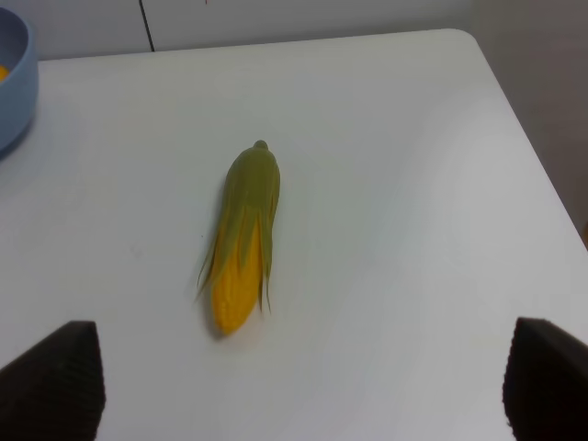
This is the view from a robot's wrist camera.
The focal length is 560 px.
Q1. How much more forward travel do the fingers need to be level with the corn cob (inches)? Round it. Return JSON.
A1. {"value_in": 12}

